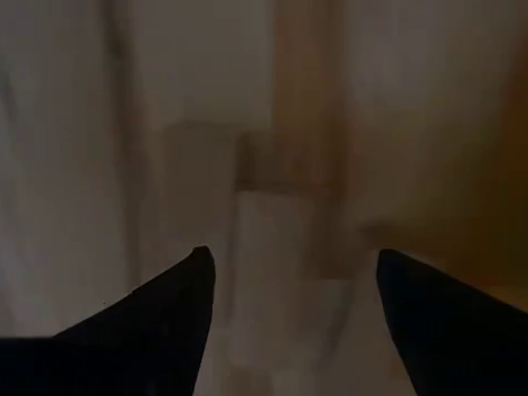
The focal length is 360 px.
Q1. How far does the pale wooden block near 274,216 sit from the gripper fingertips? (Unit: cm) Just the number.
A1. 3.2

